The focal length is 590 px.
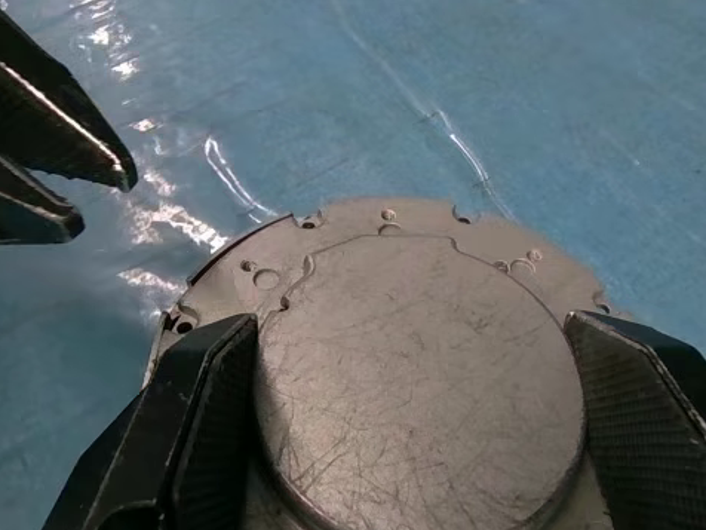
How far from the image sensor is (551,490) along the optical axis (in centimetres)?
8.1

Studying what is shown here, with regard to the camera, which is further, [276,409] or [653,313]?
[653,313]

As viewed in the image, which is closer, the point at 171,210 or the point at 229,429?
the point at 229,429

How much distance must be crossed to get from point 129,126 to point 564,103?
0.480 feet

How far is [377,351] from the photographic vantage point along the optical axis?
0.095 meters

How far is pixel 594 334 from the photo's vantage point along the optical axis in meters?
0.092

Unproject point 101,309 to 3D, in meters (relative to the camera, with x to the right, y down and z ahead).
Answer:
(-0.068, 0.012, 0.157)

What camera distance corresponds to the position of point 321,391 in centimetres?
9.0

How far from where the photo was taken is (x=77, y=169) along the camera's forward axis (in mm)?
89

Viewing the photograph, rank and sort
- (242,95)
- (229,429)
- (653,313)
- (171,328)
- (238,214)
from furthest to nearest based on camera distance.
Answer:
1. (242,95)
2. (238,214)
3. (653,313)
4. (171,328)
5. (229,429)

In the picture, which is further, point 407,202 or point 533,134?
point 533,134

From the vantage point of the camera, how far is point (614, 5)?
20.8 centimetres

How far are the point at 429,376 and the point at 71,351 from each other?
103mm

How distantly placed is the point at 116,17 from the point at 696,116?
22.4 centimetres

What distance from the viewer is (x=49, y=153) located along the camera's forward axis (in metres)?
0.089

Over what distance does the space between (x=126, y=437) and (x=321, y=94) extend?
15.9 centimetres

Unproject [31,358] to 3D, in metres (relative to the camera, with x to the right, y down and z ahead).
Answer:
(-0.083, 0.024, 0.150)

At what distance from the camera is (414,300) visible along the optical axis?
101mm

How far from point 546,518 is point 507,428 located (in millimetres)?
13

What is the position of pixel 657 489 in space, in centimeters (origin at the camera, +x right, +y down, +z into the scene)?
(3.8, 2.8, 7.2)

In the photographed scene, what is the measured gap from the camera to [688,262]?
14.8 cm

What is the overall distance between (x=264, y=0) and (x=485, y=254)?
17.4 centimetres

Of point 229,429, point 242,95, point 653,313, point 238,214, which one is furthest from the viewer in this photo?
point 242,95
